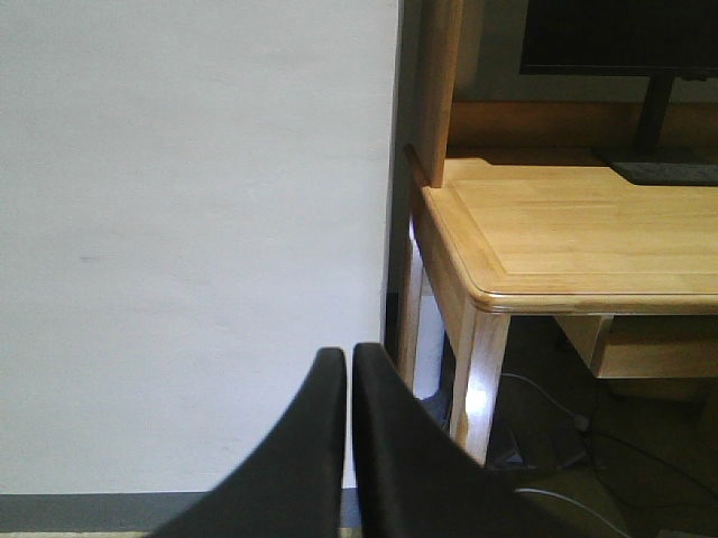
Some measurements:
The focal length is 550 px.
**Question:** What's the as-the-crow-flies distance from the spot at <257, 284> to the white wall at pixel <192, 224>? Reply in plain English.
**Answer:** Best guess: 13.6 centimeters.

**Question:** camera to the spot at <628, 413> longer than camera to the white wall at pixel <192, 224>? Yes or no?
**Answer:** Yes

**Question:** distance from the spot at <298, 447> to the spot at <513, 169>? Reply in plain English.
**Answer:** Just about 87.3 centimeters.

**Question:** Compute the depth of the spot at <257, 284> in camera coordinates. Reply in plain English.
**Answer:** Somewhere near 87.0 centimeters.

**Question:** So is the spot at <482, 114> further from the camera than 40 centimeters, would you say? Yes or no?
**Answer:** Yes

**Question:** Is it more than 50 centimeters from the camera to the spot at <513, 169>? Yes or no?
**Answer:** Yes

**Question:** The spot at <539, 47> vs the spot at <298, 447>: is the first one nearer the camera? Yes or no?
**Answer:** No

